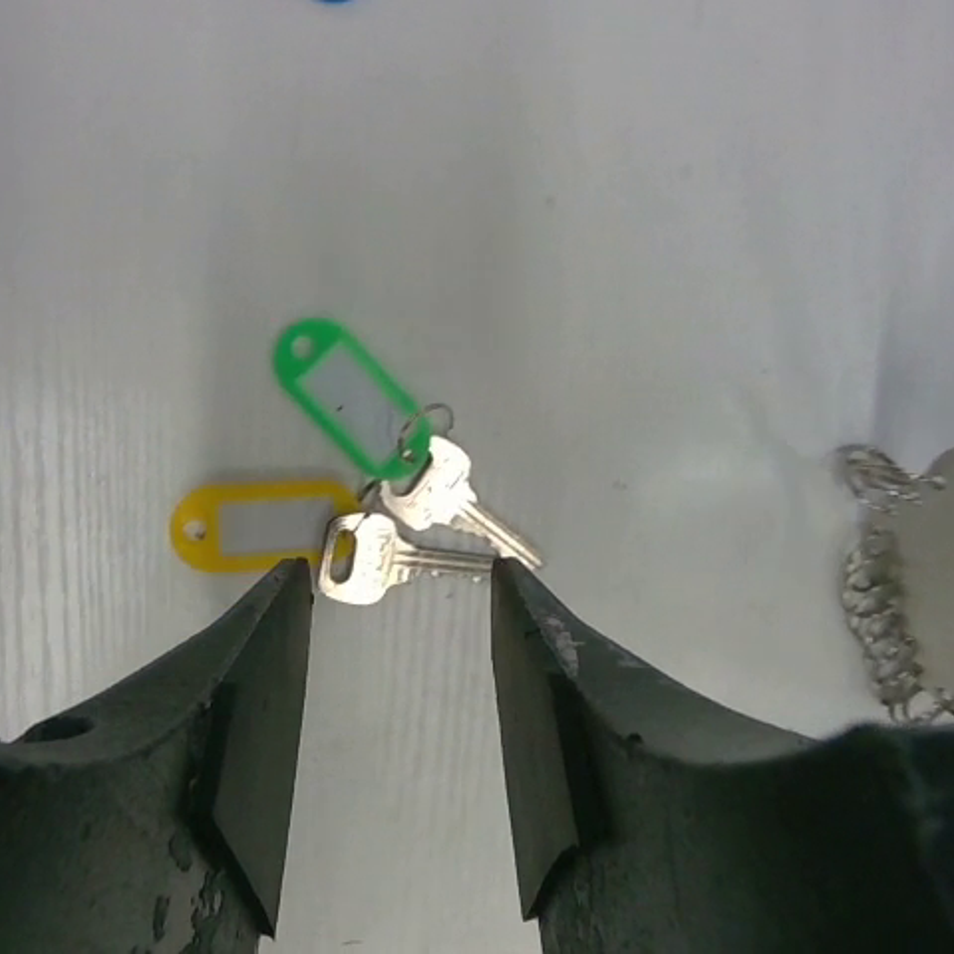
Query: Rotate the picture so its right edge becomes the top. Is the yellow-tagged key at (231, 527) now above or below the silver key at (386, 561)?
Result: below
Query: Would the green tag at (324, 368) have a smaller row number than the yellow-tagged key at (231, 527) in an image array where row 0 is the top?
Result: yes
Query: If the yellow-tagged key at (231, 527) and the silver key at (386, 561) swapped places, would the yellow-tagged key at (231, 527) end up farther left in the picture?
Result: no
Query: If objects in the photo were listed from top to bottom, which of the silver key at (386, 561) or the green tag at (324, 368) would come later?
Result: the silver key
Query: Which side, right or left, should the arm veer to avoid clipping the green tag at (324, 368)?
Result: right
